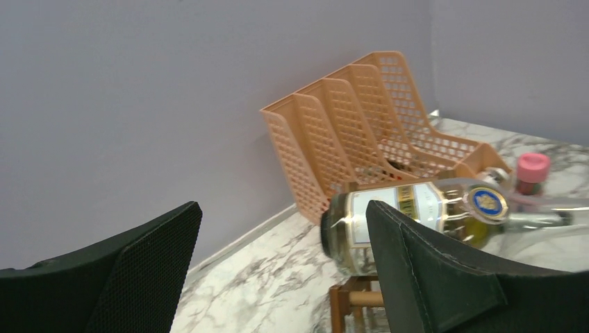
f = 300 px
the point at [297, 107] camera distance ... 62.8cm
the point at [431, 156] camera distance ... 62.9cm
the point at [308, 97] camera distance ... 58.1cm
the point at [385, 294] camera distance ... 12.2cm
